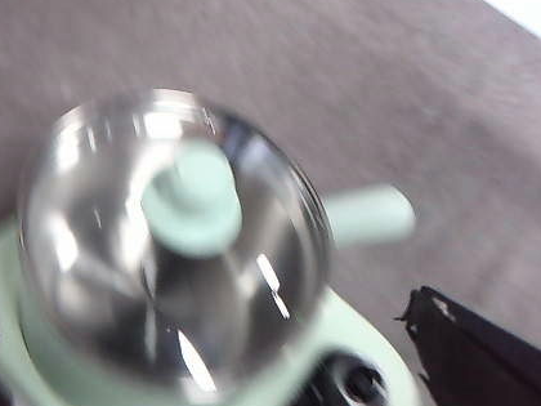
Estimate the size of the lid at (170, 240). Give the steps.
True size ≈ 15.2 cm
Edge pixels: (34, 163), (306, 318)
Size in the image = sqrt((306 - 34)^2 + (318 - 163)^2) = 313 px
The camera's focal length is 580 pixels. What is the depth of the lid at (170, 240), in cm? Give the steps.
Depth = focal length * true size / size in the image = 580 * 15.2 / 313 = 28.2 cm
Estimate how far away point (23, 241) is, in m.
0.263
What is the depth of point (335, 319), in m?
0.382
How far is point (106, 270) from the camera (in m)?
0.267
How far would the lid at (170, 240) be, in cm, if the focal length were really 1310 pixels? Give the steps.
Depth = focal length * true size / size in the image = 1310 * 15.2 / 313 = 63.6 cm
